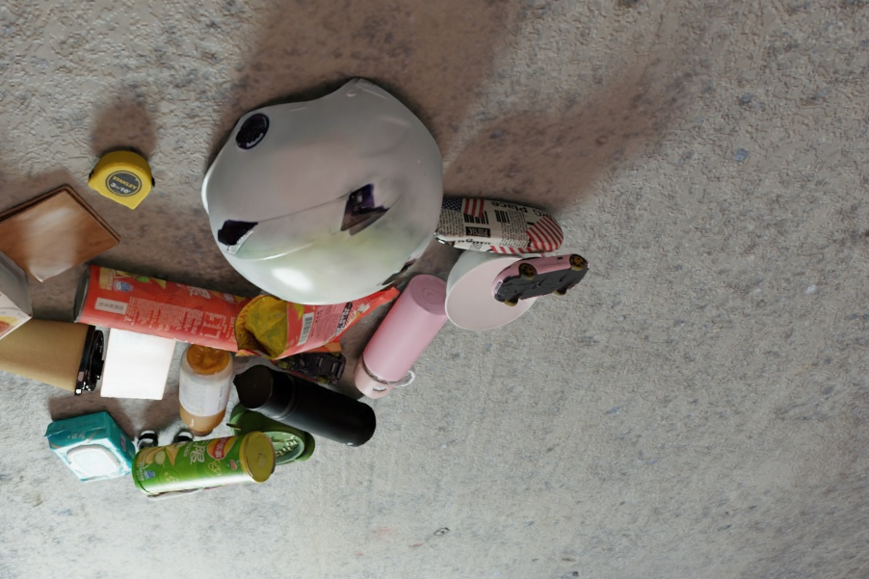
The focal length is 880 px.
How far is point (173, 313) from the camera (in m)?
1.004
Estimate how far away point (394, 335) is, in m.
1.113
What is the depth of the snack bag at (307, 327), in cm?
105.9
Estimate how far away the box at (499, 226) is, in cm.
99.2
